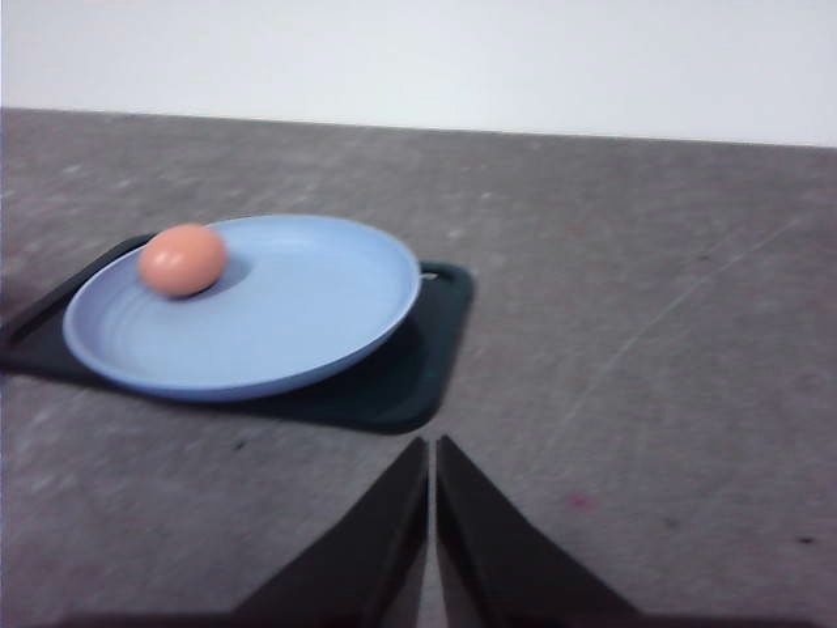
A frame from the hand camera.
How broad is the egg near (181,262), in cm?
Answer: 5.3 centimeters
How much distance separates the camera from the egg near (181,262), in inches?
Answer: 14.4 inches
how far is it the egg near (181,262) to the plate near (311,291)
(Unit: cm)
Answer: 8.1 centimeters
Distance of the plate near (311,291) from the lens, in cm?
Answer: 39.2 centimeters
